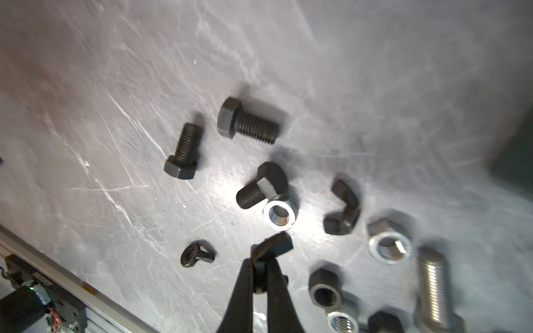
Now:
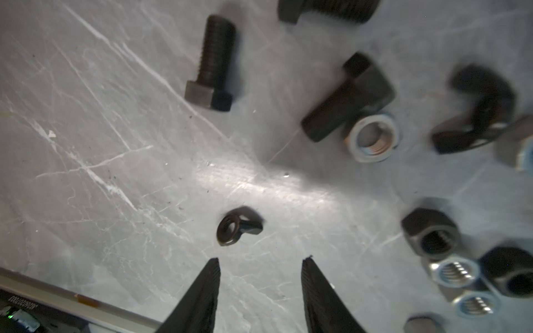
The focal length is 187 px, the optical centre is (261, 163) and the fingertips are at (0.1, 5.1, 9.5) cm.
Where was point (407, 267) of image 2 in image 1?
[317, 313]
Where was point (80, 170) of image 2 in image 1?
[100, 190]
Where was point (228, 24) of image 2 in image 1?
[195, 129]
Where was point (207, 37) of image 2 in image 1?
[182, 136]
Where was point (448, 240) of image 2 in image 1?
[332, 298]
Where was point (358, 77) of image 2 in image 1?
[258, 181]
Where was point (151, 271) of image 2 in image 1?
[137, 274]
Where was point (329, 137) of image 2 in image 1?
[253, 207]
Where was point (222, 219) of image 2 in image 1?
[188, 246]
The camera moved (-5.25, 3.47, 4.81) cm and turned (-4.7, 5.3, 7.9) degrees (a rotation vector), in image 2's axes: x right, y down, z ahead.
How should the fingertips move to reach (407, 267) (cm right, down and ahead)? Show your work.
Same point in image 1: (317, 313)
Lens distortion: small
With the camera's turn undone = (317, 313) rotated by (4.7, -5.3, -7.9) degrees = (313, 279)
Parallax in x = 313 - 407 = -94 px
Pixels from centre = 313 - 261 = 52 px
Depth = (focal length * move right - pixels from centre * move ahead) / parallax = (187 * (-5.25) - 52 * 4.81) / (-94) = (-981.75 - 250.12) / (-94) = -1231.87 / (-94) = 13.1 cm
Right of the camera: about 10.3 cm
Down from the camera: about 6.9 cm
Offset = (right, down, depth) - fingertips = (10.3, 6.9, 13.1) - (0.1, 5.1, 9.5) = (10.2, 1.8, 3.6) cm
Between the fingers? no
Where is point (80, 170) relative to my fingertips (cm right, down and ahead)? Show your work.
Same point in image 1: (100, 190)
Lens distortion: small
With the camera's turn undone = (100, 190) rotated by (4.7, -5.3, -7.9) degrees = (75, 201)
Parallax in y = 201 - 170 = 31 px
Pixels from centre = 201 - 163 = 38 px
Depth = (focal length * move down - pixels from centre * move ahead) / parallax = (187 * 3.47 - 38 * 4.81) / 31 = (648.89 - 182.78) / 31 = 466.11 / 31 = 15.0 cm
Right of the camera = (x - centre x) * depth / focal length = (80 - 261) * 15.0 / 187 = -14.5 cm
Down from the camera = (y - centre y) * depth / focal length = (170 - 163) * 15.0 / 187 = 0.6 cm
Offset = (right, down, depth) - fingertips = (-14.5, 0.6, 15.0) - (0.1, 5.1, 9.5) = (-14.6, -4.5, 5.5) cm
Between the fingers? no
